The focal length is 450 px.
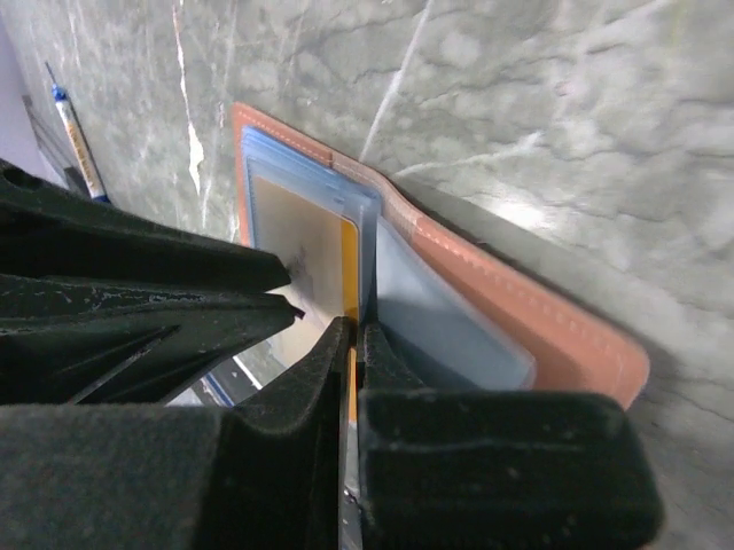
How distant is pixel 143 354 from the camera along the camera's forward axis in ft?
0.43

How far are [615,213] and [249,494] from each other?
0.256 ft

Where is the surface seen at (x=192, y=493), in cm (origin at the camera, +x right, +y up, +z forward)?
(-1.2, -1.5, 3.0)

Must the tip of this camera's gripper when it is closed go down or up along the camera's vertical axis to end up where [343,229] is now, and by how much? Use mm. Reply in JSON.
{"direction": "up", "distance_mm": 30}

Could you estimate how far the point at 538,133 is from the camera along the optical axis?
90mm

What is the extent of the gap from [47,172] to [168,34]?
58.0 centimetres

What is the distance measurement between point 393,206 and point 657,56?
6.9 centimetres

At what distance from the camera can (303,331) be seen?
186 millimetres

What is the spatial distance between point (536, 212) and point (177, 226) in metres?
0.25

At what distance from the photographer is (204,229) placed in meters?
0.25

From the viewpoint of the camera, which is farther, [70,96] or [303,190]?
[70,96]

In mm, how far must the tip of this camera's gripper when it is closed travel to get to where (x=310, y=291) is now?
28

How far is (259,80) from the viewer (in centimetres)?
15.9

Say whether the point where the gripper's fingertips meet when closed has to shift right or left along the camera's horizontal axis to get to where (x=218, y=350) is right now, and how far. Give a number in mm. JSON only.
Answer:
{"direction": "left", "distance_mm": 48}

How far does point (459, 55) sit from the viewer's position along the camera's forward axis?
9.7cm

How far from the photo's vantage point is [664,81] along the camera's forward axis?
0.07m

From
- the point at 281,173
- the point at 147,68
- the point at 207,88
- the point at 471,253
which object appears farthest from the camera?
the point at 147,68

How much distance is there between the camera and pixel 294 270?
171mm

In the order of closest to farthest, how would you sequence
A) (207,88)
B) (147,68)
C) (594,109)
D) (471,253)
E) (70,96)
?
(594,109) → (471,253) → (207,88) → (147,68) → (70,96)

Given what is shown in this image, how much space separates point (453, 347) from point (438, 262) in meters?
0.02

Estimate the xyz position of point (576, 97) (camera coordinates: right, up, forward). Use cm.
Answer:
(3.7, 3.2, 8.2)

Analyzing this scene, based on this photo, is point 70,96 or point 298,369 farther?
point 70,96

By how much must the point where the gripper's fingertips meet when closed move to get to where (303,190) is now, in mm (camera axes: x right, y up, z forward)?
(-21, 44, 1)

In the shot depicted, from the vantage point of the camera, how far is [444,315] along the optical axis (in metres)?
0.12

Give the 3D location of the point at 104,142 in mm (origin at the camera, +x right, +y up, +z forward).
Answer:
(-217, 103, 358)

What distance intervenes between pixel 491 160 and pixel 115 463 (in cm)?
9.1
